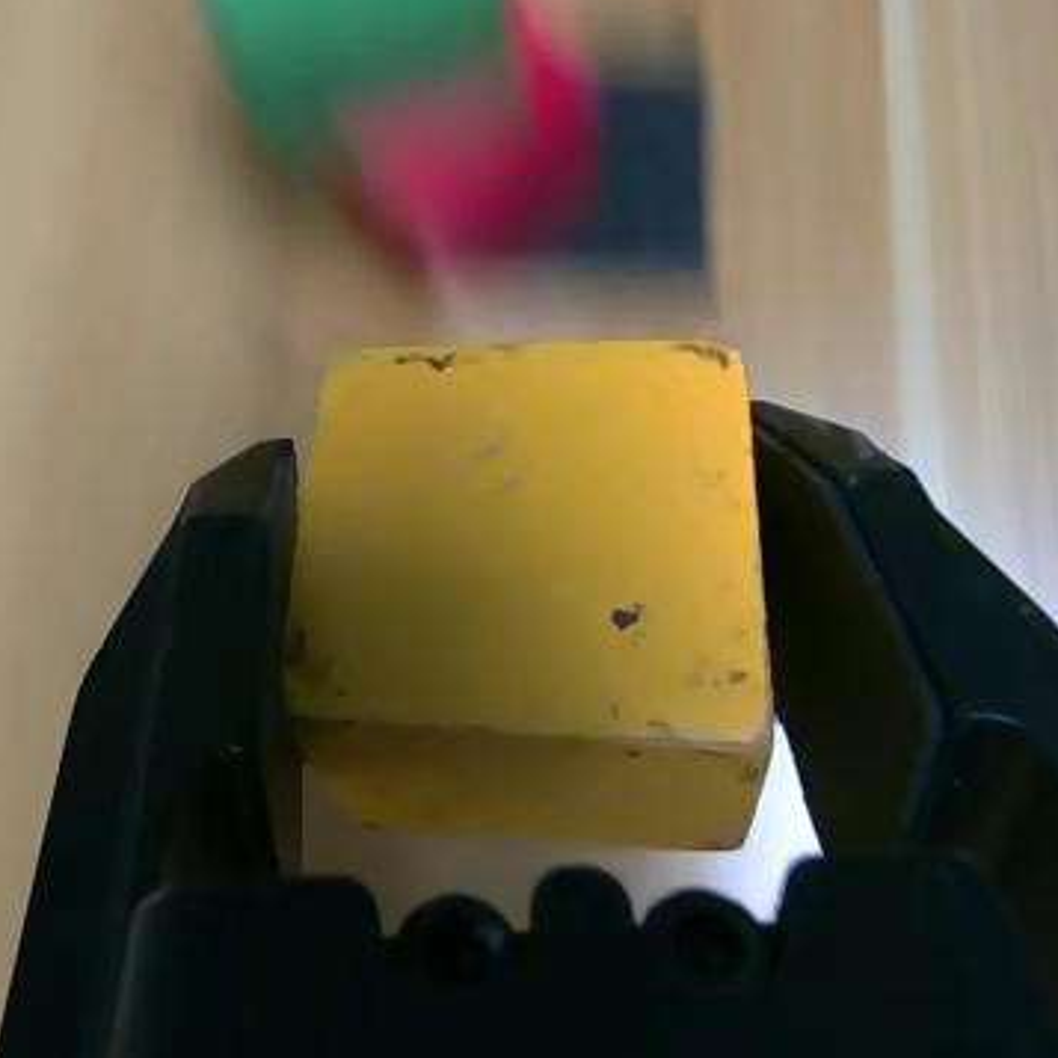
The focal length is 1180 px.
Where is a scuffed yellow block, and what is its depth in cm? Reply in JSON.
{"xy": [526, 573], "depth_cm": 10.0}
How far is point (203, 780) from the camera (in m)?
0.080
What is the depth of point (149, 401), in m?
0.224
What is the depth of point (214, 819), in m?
0.082
